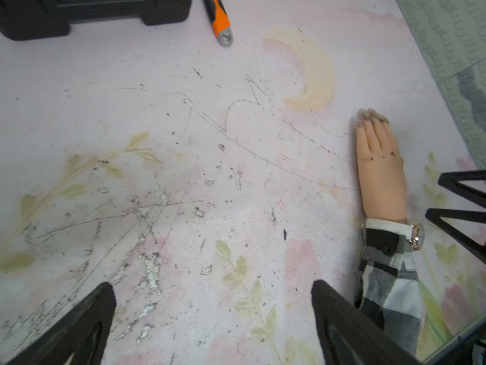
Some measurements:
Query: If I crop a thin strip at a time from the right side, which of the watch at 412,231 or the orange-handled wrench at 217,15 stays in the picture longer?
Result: the orange-handled wrench
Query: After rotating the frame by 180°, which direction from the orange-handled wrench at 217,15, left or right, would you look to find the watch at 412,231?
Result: left
